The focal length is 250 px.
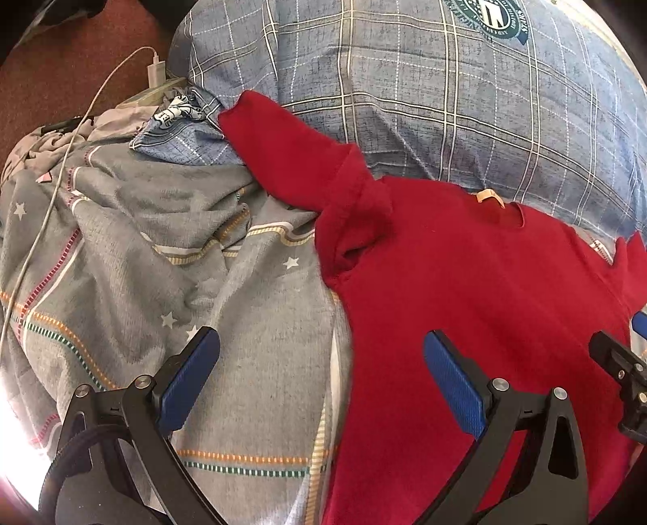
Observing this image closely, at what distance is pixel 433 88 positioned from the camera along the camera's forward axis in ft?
0.825

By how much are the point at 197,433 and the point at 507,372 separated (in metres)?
0.212

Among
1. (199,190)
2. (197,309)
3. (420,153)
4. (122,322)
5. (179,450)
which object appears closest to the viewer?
(179,450)

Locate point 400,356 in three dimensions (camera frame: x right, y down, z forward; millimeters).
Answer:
(50, 57, 141)

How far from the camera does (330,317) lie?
0.179 m

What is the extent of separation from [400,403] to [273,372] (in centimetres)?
8.5

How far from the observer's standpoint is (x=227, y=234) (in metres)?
0.256

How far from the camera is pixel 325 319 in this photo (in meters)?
0.179

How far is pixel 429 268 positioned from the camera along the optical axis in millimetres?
181

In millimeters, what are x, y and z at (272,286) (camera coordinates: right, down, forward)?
(-39, 18, 203)

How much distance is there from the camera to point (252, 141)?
11.37 inches

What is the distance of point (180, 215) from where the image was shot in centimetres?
21.1

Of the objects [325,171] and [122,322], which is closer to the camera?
[122,322]

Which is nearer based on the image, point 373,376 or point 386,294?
point 373,376

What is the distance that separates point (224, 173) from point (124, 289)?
199 mm

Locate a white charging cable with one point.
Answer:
(60, 173)

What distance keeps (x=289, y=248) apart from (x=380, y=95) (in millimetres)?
246

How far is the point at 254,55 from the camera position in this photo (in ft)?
0.867
